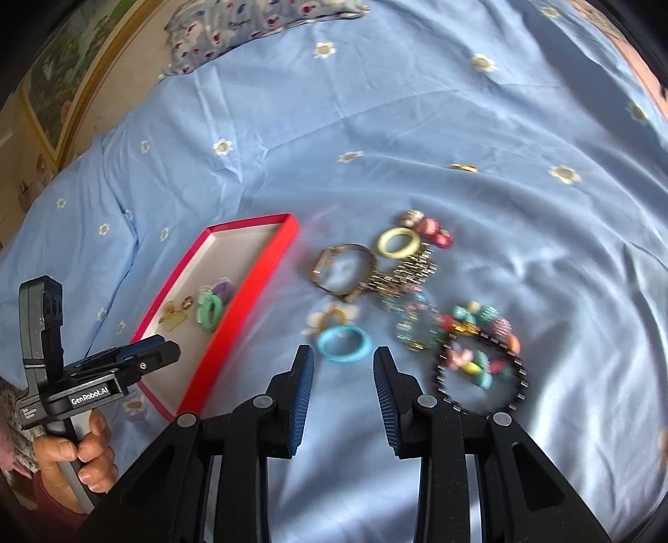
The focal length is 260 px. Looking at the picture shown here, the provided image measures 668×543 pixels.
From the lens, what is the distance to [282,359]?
21.2cm

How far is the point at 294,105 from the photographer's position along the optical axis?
44.8 cm

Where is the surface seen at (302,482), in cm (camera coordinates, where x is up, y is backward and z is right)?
(-12.5, -12.9, -2.4)

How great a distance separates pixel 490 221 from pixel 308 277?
0.191 m

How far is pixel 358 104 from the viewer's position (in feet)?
1.341

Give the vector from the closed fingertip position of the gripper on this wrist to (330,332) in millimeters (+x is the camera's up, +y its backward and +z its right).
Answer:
(-1, -77, -9)

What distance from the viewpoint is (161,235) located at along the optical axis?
0.631 metres

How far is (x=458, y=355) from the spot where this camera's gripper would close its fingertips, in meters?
0.079

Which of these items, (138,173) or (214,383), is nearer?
(214,383)

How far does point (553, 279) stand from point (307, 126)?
0.509 meters

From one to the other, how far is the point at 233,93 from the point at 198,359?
58.3cm

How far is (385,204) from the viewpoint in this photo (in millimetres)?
280

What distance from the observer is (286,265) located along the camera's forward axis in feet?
0.985

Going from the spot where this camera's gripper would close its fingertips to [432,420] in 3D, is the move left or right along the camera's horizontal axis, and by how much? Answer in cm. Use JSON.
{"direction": "right", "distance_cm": 2.7}

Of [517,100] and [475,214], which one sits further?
[517,100]

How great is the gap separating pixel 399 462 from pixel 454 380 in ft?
0.200

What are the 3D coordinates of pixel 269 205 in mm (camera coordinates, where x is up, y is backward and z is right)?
(136, -403, -116)

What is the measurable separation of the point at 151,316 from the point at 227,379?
0.233m

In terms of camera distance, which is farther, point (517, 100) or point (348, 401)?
point (517, 100)

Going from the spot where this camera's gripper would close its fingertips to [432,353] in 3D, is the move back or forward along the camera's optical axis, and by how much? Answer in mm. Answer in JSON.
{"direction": "forward", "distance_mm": 33}

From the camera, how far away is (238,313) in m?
0.256

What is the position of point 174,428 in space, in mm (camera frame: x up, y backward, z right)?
(-44, -58, -51)

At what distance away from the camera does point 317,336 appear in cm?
21.5

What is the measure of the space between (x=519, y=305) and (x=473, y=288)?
0.039 m

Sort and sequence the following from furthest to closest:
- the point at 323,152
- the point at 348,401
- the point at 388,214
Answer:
the point at 323,152, the point at 388,214, the point at 348,401

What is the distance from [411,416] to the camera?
0.072 m

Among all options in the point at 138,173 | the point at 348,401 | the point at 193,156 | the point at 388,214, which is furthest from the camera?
the point at 138,173
